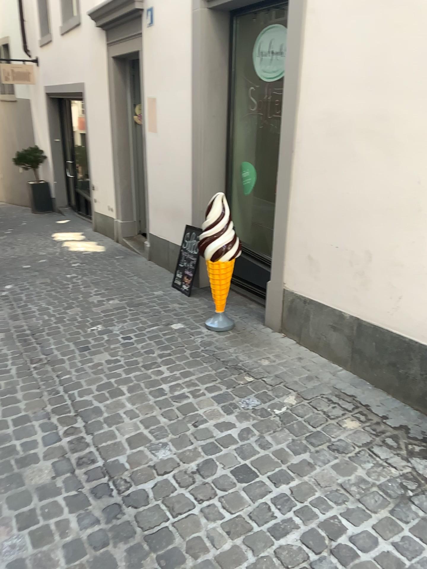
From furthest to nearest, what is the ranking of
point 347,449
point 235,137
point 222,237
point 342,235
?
1. point 235,137
2. point 222,237
3. point 342,235
4. point 347,449

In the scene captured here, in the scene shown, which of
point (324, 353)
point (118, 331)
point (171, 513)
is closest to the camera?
point (171, 513)

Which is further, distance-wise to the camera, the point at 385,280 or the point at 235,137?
the point at 235,137

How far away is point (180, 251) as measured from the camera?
14.2 feet

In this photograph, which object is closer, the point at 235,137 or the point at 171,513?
the point at 171,513

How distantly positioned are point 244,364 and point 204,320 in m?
0.78

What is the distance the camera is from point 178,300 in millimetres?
4023

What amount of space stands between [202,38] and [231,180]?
1.15m

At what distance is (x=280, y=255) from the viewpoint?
3135mm

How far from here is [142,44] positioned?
485 centimetres

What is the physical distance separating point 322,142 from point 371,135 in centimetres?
36

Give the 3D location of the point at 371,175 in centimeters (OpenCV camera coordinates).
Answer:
(77, -53, 232)

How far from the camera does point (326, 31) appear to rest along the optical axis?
2.46m

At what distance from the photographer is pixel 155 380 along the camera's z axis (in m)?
2.67

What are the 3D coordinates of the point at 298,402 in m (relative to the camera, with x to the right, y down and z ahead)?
(0.42, 0.60, 2.40)

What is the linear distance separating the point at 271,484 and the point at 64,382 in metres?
1.36

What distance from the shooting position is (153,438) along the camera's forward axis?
2.17 metres

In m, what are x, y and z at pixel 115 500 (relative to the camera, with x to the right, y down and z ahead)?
(-0.38, 0.83, 1.82)

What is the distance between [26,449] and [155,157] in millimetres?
3532

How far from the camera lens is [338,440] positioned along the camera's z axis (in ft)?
6.89

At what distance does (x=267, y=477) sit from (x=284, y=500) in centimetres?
13

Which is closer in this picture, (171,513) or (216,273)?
(171,513)

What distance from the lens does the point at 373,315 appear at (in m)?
2.44
